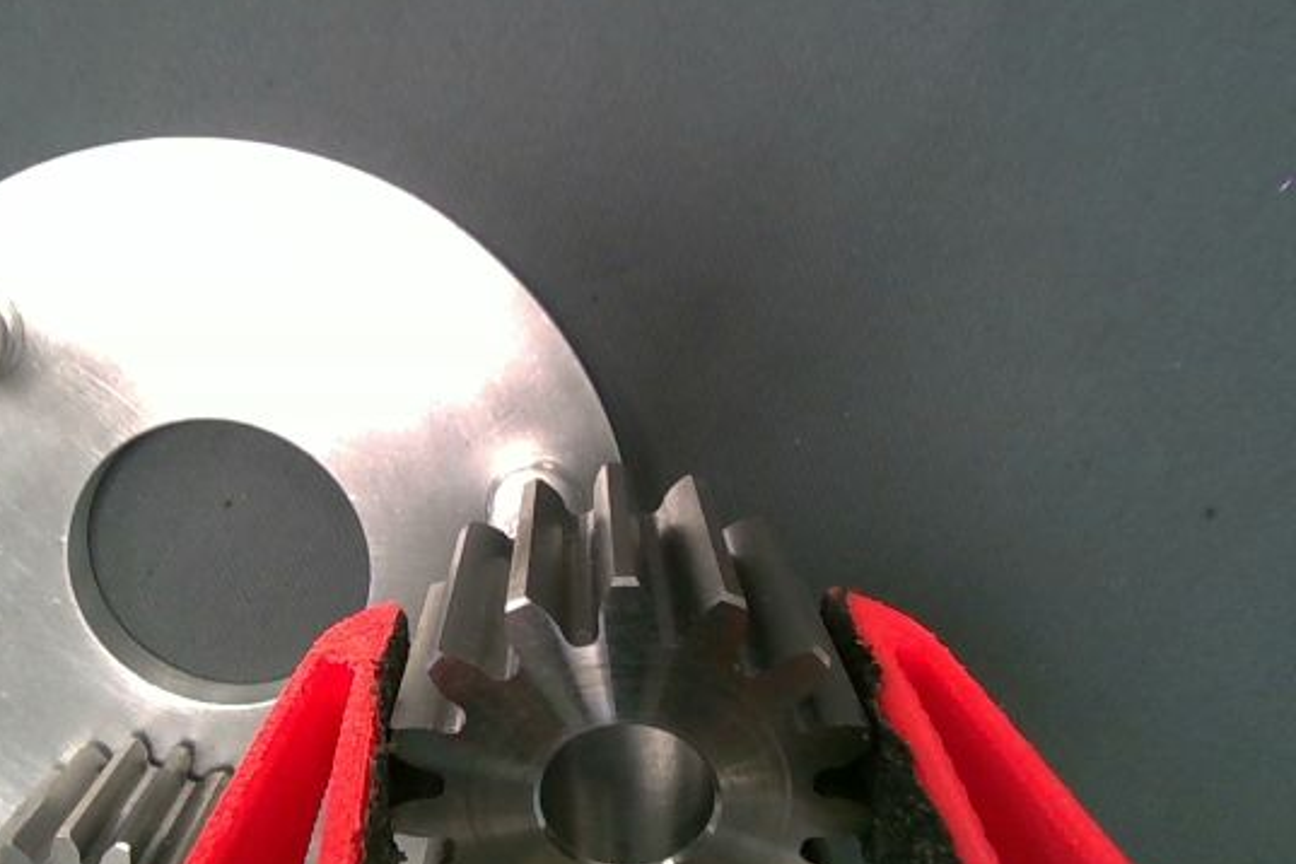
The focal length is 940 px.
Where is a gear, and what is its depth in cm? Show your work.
Pixel: (645, 684)
Edges: (440, 717), (862, 717)
Apparent span = 862 − 440 = 422 px
True span ≈ 3.5 cm
Distance = focal length × true span ÷ apparent span = 940 × 3.5 ÷ 422 = 7.8 cm
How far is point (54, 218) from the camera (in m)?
0.138
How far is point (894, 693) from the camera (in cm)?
7.6
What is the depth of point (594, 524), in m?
0.089
